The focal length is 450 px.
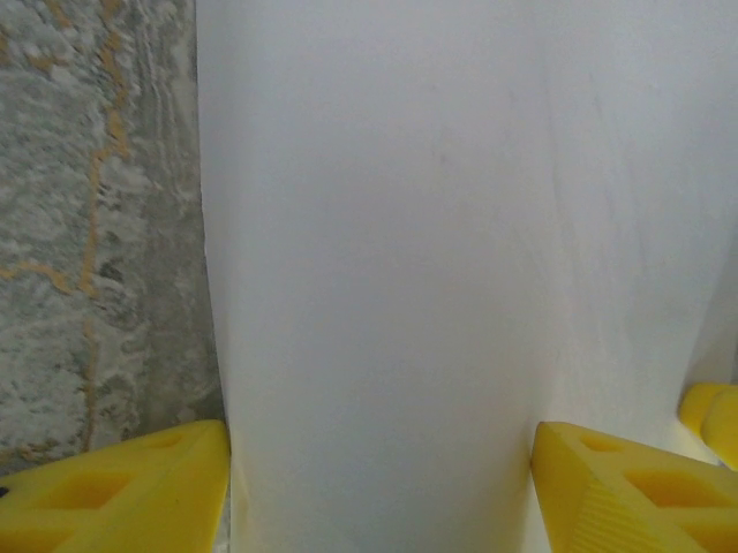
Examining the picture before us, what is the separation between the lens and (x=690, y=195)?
0.477 ft

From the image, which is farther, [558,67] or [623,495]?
[558,67]

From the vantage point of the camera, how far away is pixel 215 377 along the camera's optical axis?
0.093 metres

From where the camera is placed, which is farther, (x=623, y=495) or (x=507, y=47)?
(x=507, y=47)

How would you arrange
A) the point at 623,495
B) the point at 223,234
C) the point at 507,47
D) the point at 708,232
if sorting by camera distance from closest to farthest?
the point at 623,495
the point at 223,234
the point at 507,47
the point at 708,232

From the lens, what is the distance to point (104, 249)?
8.4 centimetres

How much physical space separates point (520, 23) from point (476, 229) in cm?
5.4

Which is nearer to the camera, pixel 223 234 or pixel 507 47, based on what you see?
pixel 223 234

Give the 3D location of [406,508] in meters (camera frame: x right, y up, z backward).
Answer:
(0.008, -0.055, -0.106)

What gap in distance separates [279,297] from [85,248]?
3.7 centimetres

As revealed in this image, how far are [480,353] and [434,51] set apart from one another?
7.4cm

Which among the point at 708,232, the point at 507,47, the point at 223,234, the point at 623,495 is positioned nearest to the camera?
the point at 623,495

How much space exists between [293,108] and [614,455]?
0.088 m

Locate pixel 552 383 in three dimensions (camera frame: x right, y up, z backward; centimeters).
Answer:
(5.1, -3.0, -12.8)

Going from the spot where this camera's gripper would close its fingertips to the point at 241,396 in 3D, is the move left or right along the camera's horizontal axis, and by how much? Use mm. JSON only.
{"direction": "left", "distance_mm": 29}

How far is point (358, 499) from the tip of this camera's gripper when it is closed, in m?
0.019

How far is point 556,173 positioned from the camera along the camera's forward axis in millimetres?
122

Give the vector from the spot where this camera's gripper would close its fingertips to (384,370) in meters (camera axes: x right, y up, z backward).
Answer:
(0.001, 0.014, -0.011)

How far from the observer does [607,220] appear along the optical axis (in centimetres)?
13.2

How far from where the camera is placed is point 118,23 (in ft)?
0.269

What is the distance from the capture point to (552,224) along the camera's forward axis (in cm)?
12.3

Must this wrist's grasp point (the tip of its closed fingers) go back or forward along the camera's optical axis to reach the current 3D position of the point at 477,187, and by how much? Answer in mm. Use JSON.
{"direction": "forward", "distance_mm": 19}

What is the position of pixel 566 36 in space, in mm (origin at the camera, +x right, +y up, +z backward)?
(51, 65, -120)

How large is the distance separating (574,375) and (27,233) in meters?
0.136

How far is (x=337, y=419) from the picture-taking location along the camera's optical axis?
10.1cm

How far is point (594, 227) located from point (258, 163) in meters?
0.095

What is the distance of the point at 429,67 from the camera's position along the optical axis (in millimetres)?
105
